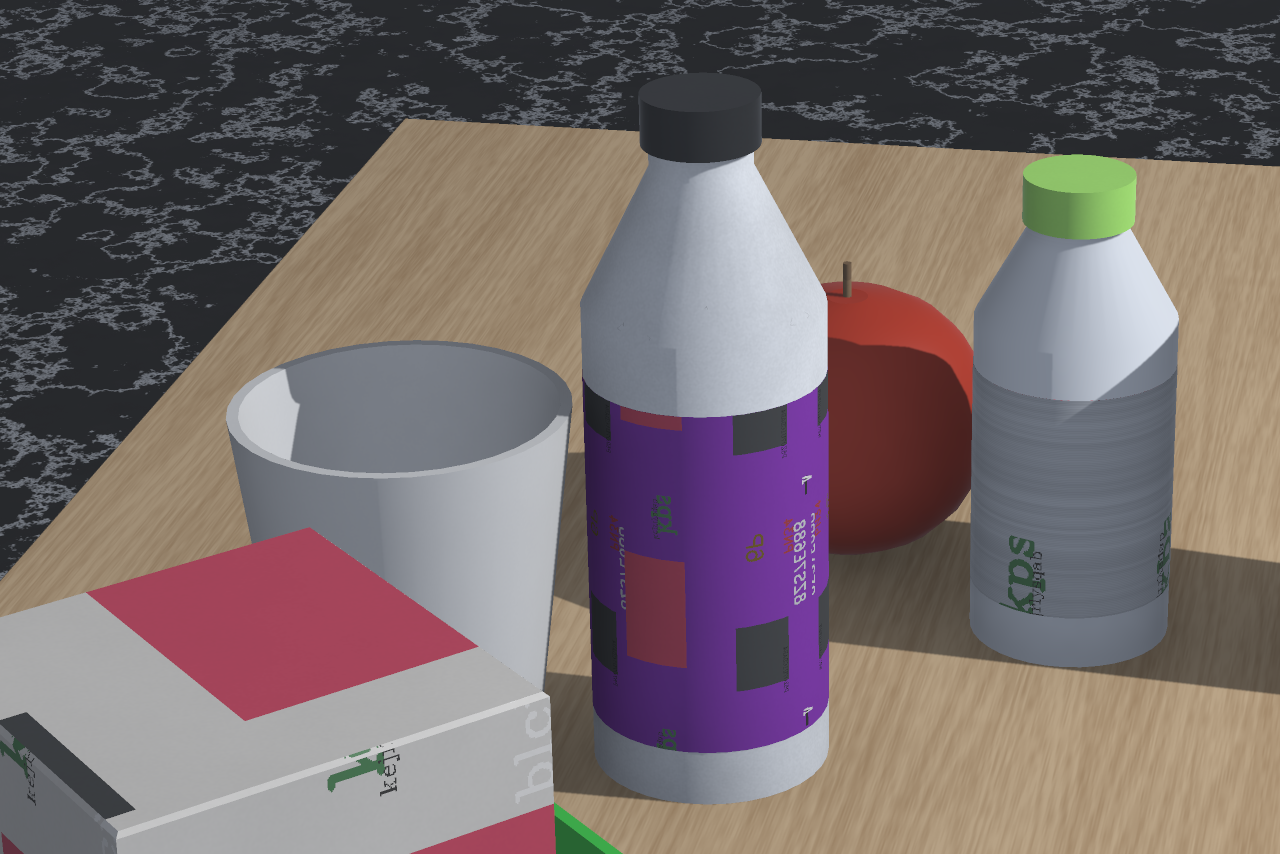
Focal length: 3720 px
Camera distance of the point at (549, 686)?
The z-distance from the camera to the point at (549, 686) is 1014 mm.

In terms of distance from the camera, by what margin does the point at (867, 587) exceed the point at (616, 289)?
The depth offset of the point at (867, 587) relative to the point at (616, 289) is 152 mm.

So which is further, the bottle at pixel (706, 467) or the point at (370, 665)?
Of the bottle at pixel (706, 467) and the point at (370, 665), the one farther from the camera is the bottle at pixel (706, 467).

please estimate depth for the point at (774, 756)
Looking through the camera, the point at (774, 756) is about 952 mm away.

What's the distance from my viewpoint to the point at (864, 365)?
Looking through the camera, the point at (864, 365) is about 1043 mm away.

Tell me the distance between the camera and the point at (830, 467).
The point at (830, 467) has a depth from the camera of 1042 mm.

